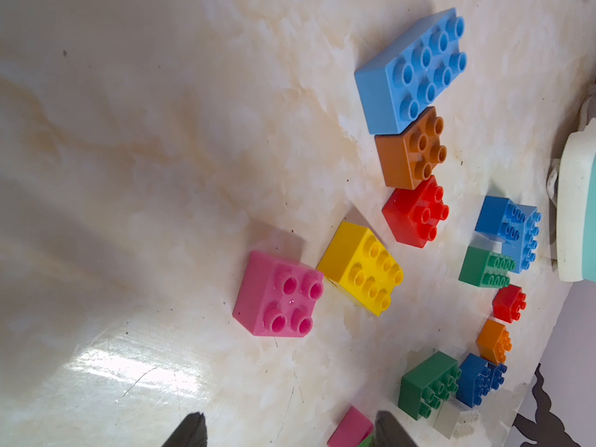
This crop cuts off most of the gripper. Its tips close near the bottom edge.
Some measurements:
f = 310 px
Going by the hand-eye camera, the hand must shift toward the yellow brick at (362, 266) up.
Measured from the camera, the loose pink brick at (278, 294) is 0.128 metres away.
The planar move that aligns the end effector with the loose pink brick at (278, 294) is 0.003 metres to the left and 0.018 metres up.
The left/right gap between the gripper fingers and the yellow brick at (362, 266) measures 0.040 metres to the right.
